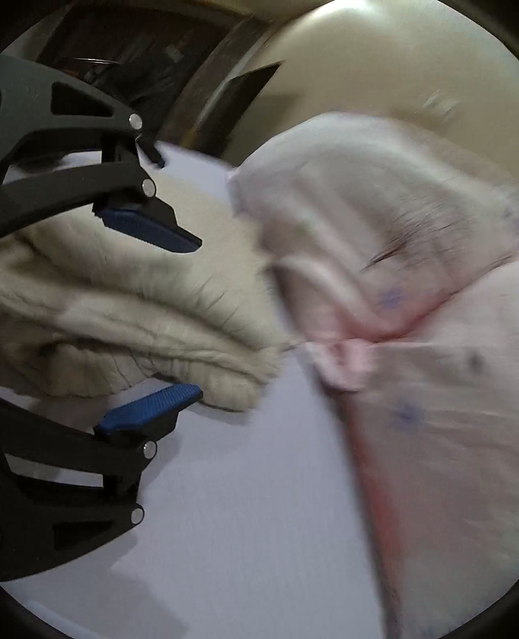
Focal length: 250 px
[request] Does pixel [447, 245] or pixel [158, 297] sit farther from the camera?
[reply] pixel [447, 245]
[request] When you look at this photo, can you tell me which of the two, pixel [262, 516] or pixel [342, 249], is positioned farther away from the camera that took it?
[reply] pixel [342, 249]
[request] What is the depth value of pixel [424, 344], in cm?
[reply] approx. 17.4 cm
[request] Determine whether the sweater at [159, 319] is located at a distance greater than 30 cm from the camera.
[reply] no
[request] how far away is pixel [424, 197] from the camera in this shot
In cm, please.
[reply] approx. 20.1 cm
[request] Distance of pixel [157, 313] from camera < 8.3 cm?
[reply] no
